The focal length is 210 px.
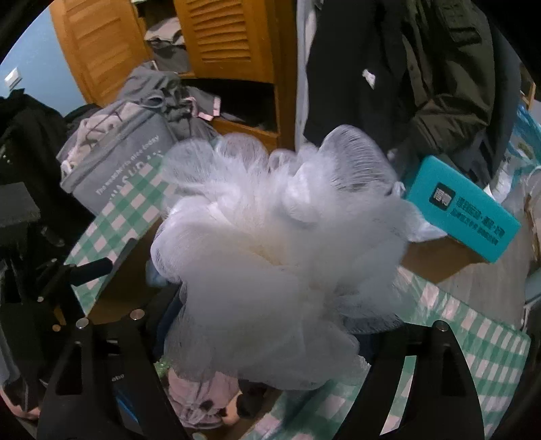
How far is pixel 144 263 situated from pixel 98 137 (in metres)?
0.390

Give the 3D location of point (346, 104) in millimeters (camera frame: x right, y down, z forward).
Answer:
(185, -251, 379)

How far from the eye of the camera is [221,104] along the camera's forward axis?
0.832m

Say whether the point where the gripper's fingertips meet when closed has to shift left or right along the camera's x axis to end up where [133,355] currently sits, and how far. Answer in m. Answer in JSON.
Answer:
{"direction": "left", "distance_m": 0.044}

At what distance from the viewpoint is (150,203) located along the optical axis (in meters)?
0.415

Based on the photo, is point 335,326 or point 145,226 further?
point 145,226

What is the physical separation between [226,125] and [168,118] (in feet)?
0.817

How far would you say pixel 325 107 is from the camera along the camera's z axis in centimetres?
40.3

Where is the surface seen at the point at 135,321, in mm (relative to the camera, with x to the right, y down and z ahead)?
(-51, 41, 66)

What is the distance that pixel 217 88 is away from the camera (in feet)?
2.664

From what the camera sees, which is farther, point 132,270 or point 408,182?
point 408,182

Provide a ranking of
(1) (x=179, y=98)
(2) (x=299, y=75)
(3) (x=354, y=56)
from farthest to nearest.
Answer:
(1) (x=179, y=98) → (2) (x=299, y=75) → (3) (x=354, y=56)

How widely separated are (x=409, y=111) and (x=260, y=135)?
0.533m

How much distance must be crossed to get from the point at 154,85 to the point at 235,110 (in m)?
0.396

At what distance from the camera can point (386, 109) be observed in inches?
13.42

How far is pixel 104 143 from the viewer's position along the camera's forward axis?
382 millimetres

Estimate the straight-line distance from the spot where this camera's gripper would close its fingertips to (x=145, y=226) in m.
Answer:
0.357

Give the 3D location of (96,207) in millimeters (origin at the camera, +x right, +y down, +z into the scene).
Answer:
(-446, -30, 431)

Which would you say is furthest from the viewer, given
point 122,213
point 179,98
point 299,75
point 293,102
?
point 179,98

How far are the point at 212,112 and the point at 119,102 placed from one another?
0.411 metres

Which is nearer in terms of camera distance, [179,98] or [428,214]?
[428,214]

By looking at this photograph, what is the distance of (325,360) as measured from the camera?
0.065m

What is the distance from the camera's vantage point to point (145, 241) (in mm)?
238

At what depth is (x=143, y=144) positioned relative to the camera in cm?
47.1

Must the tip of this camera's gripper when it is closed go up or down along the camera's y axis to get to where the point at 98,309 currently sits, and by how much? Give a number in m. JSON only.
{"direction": "down", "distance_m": 0.080}

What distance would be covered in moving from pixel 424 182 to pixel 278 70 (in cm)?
49.1

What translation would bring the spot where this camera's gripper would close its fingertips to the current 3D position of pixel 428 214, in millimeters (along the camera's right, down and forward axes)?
(357, -46, 213)
